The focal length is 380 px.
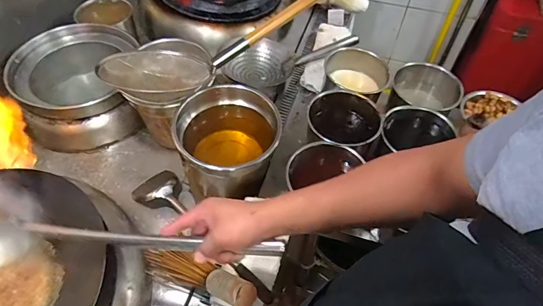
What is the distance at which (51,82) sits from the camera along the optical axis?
1.013 m

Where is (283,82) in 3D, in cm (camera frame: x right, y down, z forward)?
(3.7, -21.5, 115.0)

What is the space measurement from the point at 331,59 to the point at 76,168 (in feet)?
2.436

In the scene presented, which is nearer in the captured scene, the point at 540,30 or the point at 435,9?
the point at 540,30

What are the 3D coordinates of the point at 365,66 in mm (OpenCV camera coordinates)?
(261, -239, 1045)

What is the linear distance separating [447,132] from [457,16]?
1058 mm

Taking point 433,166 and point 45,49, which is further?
point 45,49

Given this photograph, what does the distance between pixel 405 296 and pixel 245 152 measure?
0.686 m

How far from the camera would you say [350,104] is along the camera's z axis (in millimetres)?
941

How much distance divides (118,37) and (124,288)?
0.714 metres

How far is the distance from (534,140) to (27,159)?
0.864 meters

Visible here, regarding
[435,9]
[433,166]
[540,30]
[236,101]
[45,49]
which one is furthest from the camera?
[435,9]

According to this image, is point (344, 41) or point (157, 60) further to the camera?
point (344, 41)

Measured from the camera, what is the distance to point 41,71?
3.288ft

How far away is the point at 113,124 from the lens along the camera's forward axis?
1.003m

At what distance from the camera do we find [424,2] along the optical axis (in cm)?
163.4

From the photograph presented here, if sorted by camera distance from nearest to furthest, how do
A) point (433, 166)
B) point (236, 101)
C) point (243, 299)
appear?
point (433, 166), point (243, 299), point (236, 101)

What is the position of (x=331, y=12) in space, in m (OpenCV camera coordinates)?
(0.208, -0.484, 1.294)

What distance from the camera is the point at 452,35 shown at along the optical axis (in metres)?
1.772

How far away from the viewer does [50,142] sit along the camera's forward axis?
1.002m

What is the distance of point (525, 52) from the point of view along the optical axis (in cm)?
136.9

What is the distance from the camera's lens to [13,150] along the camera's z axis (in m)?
0.759

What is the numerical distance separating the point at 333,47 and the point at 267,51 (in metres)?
0.214
